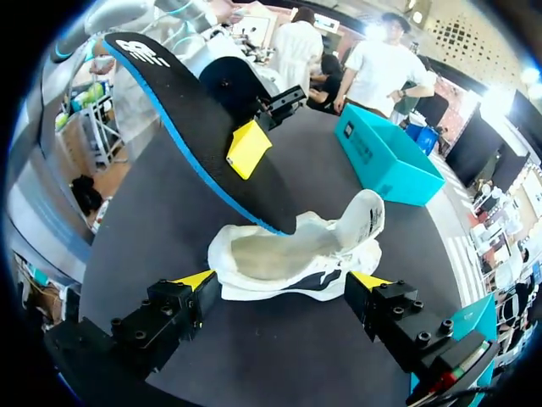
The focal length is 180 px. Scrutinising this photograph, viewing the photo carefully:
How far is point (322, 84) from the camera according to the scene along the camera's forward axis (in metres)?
1.503

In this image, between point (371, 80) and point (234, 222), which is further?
point (371, 80)

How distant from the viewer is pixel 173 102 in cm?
7.3

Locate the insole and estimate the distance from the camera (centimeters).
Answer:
(190,128), 8.2 centimeters

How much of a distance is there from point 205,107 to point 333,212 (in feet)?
1.119

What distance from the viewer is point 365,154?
46.5cm

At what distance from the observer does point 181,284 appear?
7.5 cm

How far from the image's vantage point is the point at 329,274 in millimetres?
225

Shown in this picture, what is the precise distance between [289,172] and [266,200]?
314 mm

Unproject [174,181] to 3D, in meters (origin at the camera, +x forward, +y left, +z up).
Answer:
(0.339, 0.238, 0.059)

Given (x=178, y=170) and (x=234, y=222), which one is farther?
(x=178, y=170)

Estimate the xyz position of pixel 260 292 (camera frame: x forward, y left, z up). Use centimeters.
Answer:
(23.1, 3.2, -11.9)

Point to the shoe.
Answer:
[288,259]

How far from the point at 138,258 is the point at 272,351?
10.35 inches

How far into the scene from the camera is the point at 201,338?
183 millimetres

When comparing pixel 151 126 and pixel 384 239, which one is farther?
pixel 151 126

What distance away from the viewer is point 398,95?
105.7cm

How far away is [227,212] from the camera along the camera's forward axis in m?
0.325

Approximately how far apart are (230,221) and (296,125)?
1.597ft
